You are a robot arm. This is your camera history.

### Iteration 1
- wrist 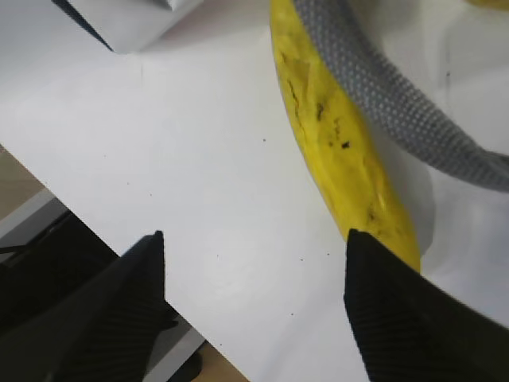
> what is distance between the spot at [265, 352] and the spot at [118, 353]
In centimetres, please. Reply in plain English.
Close to 21.1 centimeters.
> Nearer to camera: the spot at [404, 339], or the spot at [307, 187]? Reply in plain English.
The spot at [404, 339], by the look of it.

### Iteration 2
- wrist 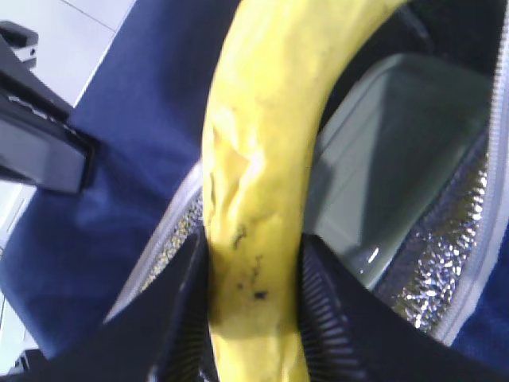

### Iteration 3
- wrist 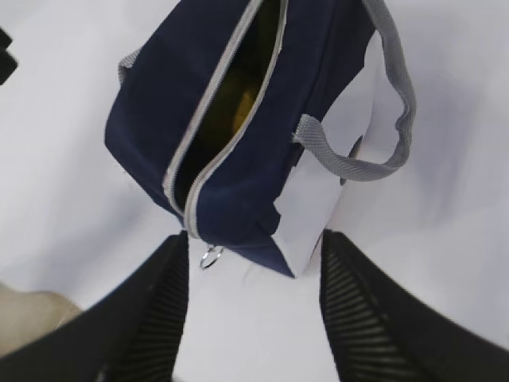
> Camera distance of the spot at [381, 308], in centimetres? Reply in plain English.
Its depth is about 7.8 centimeters.
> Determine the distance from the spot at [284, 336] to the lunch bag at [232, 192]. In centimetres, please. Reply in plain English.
I'd say 21.5 centimeters.
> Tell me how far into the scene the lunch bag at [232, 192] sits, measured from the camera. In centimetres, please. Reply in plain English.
21.5 centimeters from the camera.
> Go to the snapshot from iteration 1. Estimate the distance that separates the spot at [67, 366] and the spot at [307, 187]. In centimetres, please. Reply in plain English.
The distance is about 19.4 centimeters.
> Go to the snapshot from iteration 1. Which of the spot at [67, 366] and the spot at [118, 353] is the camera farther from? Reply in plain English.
The spot at [118, 353] lies farther out.
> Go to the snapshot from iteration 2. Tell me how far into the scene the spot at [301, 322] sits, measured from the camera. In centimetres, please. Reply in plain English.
Looks like 11.1 centimeters.
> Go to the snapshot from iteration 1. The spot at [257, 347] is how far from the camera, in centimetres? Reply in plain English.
27.3 centimeters.
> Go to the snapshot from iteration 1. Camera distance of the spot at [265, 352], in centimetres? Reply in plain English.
Roughly 27.3 centimeters.
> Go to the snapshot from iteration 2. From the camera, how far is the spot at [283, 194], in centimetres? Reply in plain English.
Roughly 9.7 centimeters.
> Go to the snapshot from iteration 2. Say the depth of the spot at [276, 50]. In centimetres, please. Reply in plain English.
It's roughly 9.2 centimeters from the lens.
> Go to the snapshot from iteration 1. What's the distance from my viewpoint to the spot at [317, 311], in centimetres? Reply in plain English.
The spot at [317, 311] sits about 25.8 centimeters away.
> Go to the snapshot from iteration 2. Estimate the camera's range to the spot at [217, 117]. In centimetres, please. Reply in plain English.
Somewhere near 9.7 centimeters.
